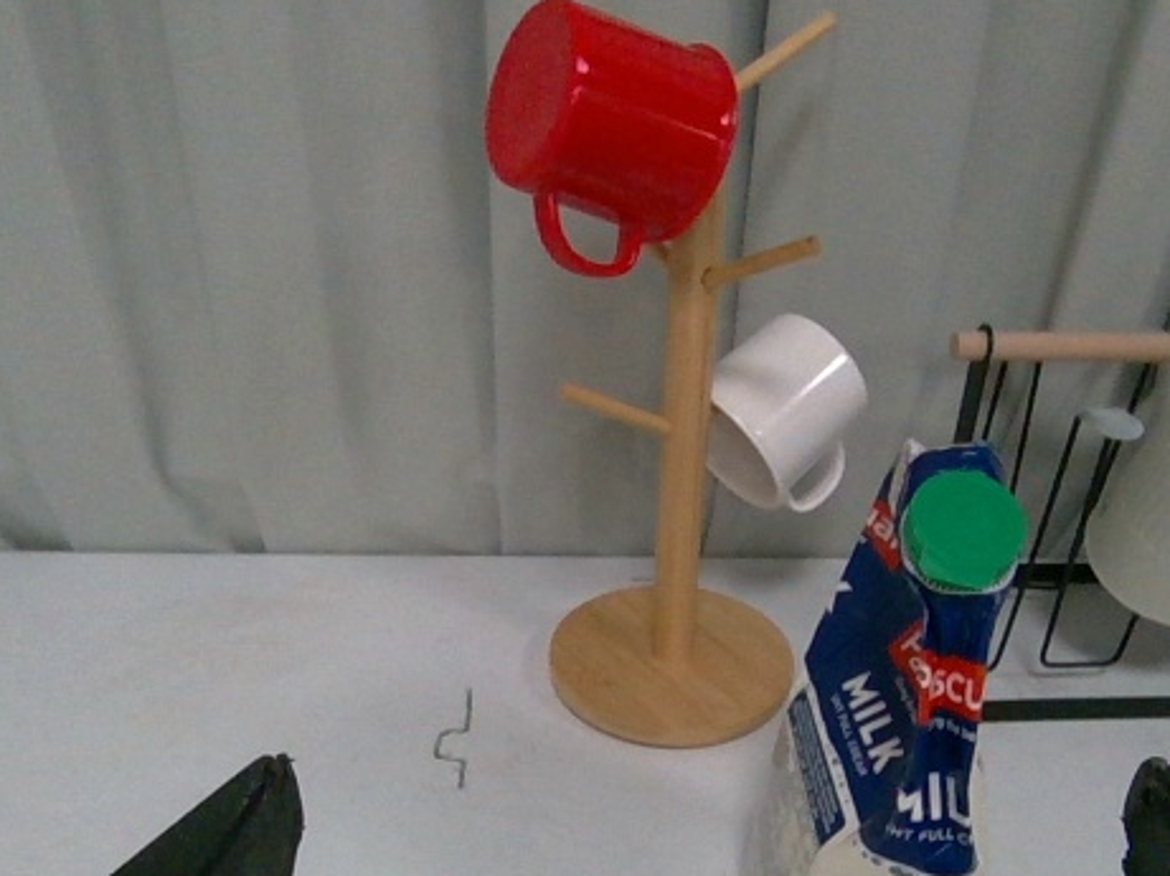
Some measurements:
Query: Which is wider in real life, the white cup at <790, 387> or the green cap at <965, 524>?
(A) the white cup
(B) the green cap
Result: A
Query: Which direction, right or left, gets the green cap at <965, 524> over to the wooden mug tree?
(A) right
(B) left
Result: B
Query: For the green cap at <965, 524> to reach the location of the white cup at <790, 387>, what distances along the camera's left/right, up/down and forward/back are needed?
(A) left 0.8 centimeters, up 6.8 centimeters, forward 19.8 centimeters
(B) left 0.8 centimeters, down 6.8 centimeters, forward 19.8 centimeters
Result: A
Query: Relative to the green cap at <965, 524>, is the wooden mug tree closer to or farther from the camera?
(A) closer
(B) farther
Result: B
Query: Quick one: in the image, is the wooden mug tree down or up from the green cap at <965, 524>?
(A) down
(B) up
Result: A
